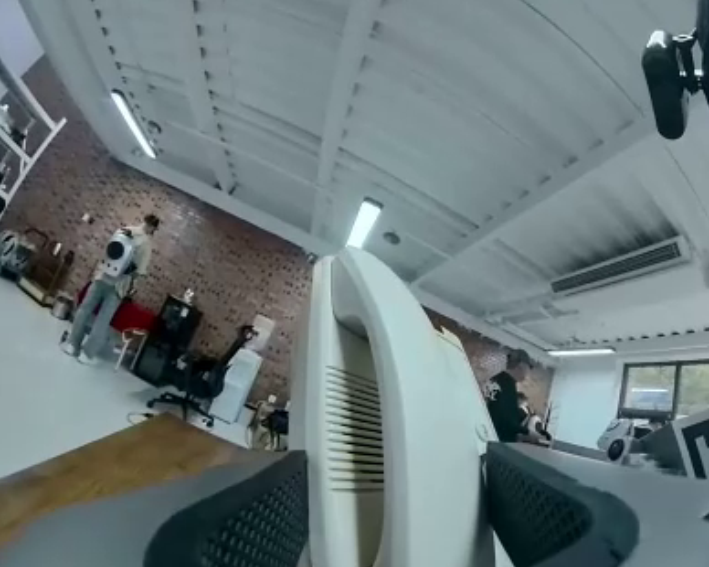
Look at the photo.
<question>Would you say the point at x=212, y=266 sits under 5 feet away from the camera?</question>
<answer>no</answer>
<question>Which is nearest the camera out of the point at x=499, y=77 and the point at x=472, y=183?</question>
<answer>the point at x=499, y=77</answer>
<question>From the camera, how far is the point at x=523, y=59? Roughly is fine.</question>
<answer>around 4 feet</answer>
